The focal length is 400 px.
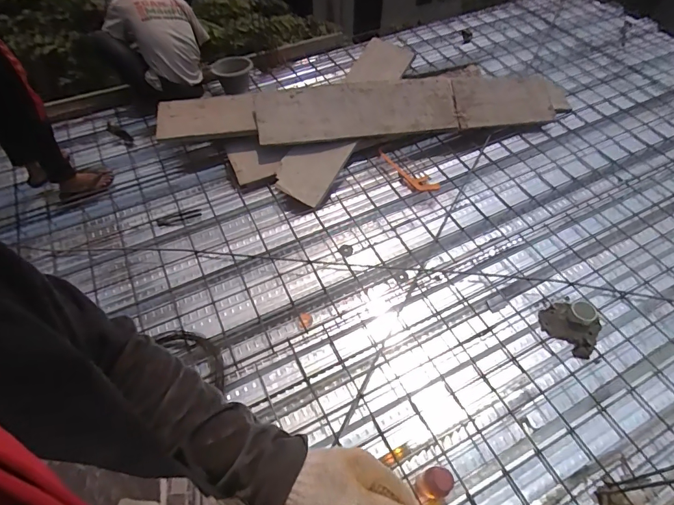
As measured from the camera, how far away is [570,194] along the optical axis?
7.358 feet

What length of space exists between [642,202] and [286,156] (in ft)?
6.522

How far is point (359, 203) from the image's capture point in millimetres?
2177

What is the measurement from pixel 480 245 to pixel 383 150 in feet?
2.719

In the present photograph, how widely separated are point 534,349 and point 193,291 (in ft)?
4.996

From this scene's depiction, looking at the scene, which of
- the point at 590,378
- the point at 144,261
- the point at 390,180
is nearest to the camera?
the point at 590,378

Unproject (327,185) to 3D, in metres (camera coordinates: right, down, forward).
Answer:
(-0.052, -0.380, 2.271)

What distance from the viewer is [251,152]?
235.6cm

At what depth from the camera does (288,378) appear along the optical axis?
1585 millimetres

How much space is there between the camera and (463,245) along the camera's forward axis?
6.618 feet

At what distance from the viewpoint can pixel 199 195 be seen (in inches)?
91.70

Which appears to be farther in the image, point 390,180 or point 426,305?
point 390,180

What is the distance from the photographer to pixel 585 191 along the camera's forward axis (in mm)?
2261

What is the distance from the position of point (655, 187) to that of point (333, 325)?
2.001 m

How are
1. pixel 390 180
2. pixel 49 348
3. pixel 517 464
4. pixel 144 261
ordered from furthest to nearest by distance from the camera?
pixel 390 180
pixel 144 261
pixel 517 464
pixel 49 348

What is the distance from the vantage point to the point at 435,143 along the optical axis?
2.493 metres

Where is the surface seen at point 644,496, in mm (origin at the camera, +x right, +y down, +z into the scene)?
(1061, 842, 1389)

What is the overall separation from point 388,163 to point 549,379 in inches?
55.56

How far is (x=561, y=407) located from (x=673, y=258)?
107.3 centimetres

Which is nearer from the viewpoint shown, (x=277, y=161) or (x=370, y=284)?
(x=370, y=284)

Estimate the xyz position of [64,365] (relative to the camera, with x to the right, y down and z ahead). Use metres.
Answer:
(-0.168, 0.070, 0.247)

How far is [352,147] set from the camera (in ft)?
7.645

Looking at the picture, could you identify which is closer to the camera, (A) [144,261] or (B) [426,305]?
(B) [426,305]
